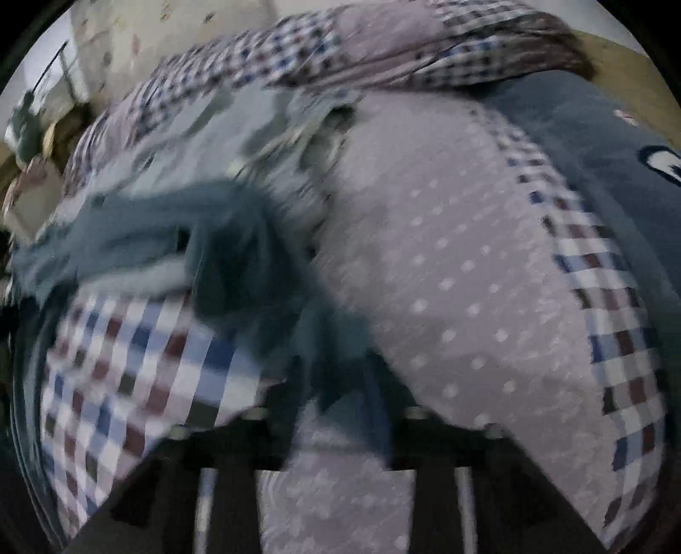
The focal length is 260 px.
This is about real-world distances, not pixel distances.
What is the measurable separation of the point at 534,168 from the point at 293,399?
419 millimetres

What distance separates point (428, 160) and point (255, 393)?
12.42 inches

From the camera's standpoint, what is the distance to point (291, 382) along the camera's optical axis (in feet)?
0.318

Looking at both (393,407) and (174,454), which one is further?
(393,407)

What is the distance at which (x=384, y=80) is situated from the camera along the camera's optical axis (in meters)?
0.440

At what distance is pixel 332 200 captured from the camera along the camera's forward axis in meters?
0.253

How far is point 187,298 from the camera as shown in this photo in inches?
8.47

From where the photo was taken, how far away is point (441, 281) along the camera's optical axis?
0.628 ft

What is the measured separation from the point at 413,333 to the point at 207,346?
15.4 cm

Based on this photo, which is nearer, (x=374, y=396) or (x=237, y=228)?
(x=374, y=396)

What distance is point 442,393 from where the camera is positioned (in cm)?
14.4

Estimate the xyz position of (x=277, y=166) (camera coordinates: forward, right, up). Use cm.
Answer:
(23.6, -5.9, 12.9)

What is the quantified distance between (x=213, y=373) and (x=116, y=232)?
21.2 centimetres

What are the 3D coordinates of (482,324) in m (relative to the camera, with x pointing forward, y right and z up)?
(0.166, 0.105, -0.021)

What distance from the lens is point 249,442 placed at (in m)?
0.064

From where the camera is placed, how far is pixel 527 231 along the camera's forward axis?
0.688 ft

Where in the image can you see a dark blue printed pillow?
[596, 141]

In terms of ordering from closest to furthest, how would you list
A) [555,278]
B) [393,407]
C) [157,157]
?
1. [393,407]
2. [555,278]
3. [157,157]
